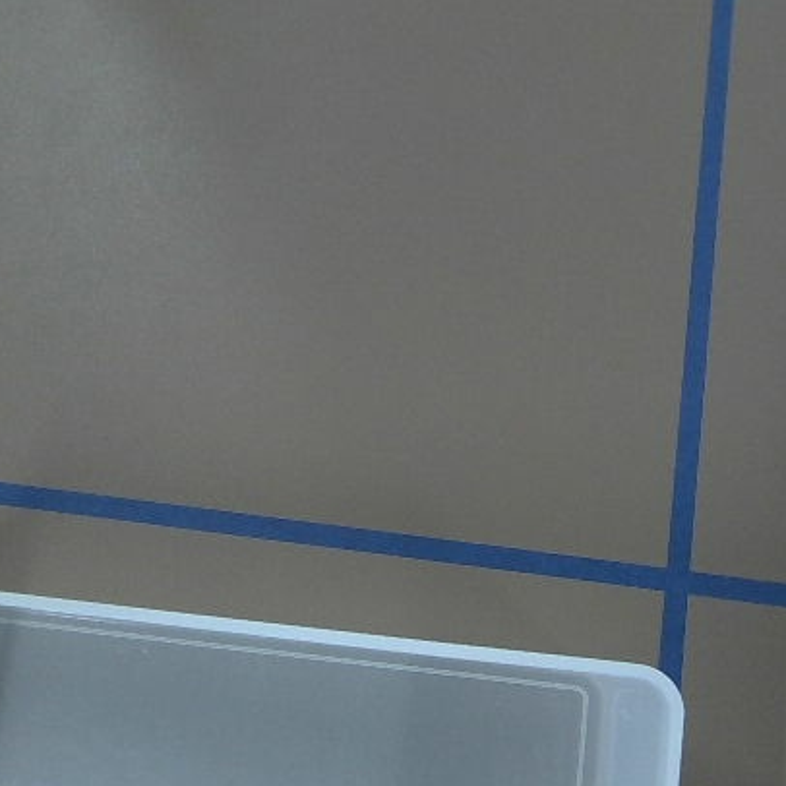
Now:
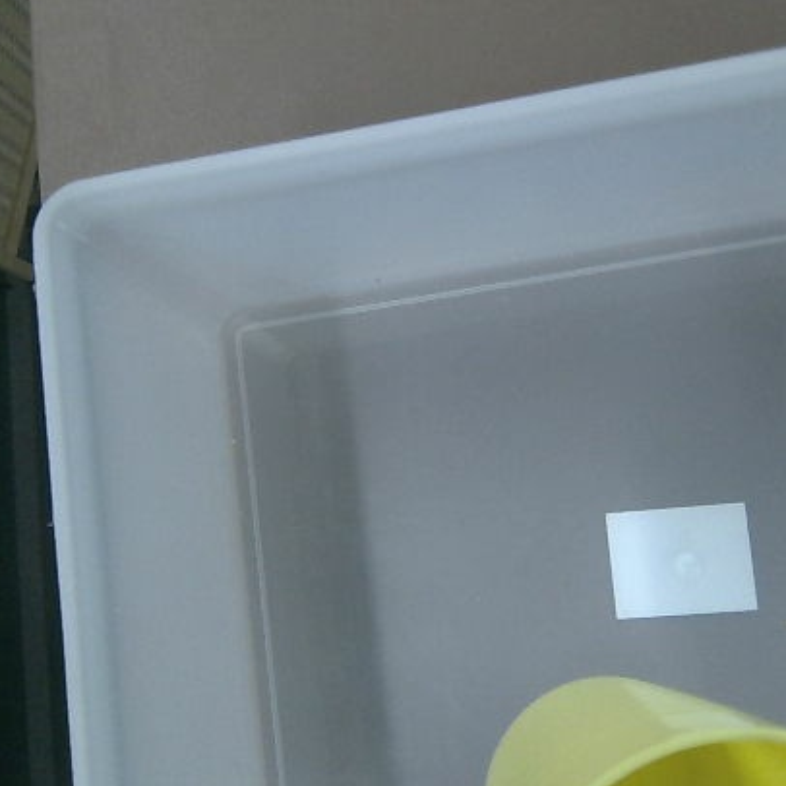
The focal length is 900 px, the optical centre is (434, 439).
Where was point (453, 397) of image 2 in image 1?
[82, 718]
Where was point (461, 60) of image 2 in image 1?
[175, 444]
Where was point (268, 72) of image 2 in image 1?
[25, 404]
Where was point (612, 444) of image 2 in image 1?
out of view
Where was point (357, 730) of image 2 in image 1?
out of view
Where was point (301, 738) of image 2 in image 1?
out of view
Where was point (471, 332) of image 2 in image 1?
[113, 668]
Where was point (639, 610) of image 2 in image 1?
out of view
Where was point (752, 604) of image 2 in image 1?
out of view
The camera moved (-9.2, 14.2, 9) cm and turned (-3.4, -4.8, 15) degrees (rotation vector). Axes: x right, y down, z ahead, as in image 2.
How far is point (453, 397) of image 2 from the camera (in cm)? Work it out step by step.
In image 1: (82, 718)
Lens distortion: small
With the camera's turn undone = (82, 718) rotated by (3.4, 4.8, -15) degrees = (244, 723)
Parallax in y = 723 − 397 = 326 px
Pixels from centre = 723 − 439 = 284 px
Depth = (focal length × move down − pixels from centre × move ahead) ÷ parallax = (900 × 14.2 − 284 × 9) ÷ 326 = (12780 − 2556) ÷ 326 = 10224 ÷ 326 = 31.4 cm
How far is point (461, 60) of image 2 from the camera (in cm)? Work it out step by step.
In image 1: (175, 444)
Lens distortion: small
With the camera's turn undone = (175, 444) rotated by (3.4, 4.8, -15) degrees = (257, 447)
Parallax in y = 447 − 60 = 387 px
Pixels from centre = 447 − 439 = 8 px
Depth = (focal length × move down − pixels from centre × move ahead) ÷ parallax = (900 × 14.2 − 8 × 9) ÷ 387 = (12780 − 72) ÷ 387 = 12708 ÷ 387 = 32.8 cm
